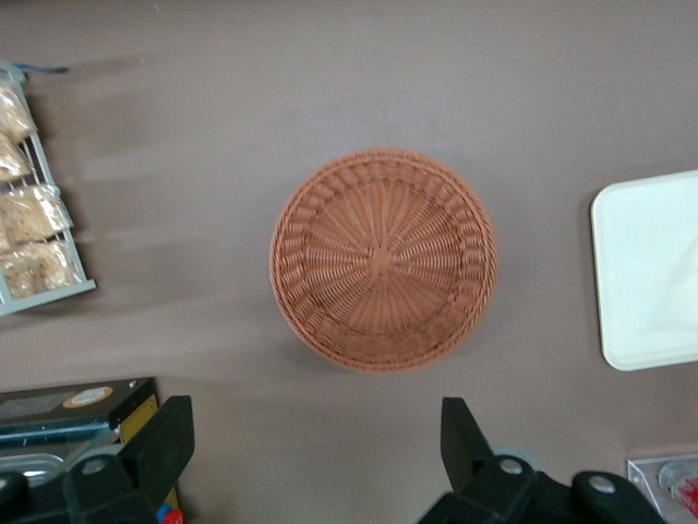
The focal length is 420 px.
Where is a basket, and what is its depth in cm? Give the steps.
Location: (384, 257)
Endpoints: (271, 259), (496, 259)
Apparent size = 496 − 271 = 225 px
True size ≈ 29.0 cm
Distance from the camera = focal length × true size ÷ apparent size = 420 × 29.0 ÷ 225 = 54.1 cm
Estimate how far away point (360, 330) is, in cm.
60.6
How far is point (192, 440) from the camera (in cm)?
15.0
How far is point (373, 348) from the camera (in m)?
0.592
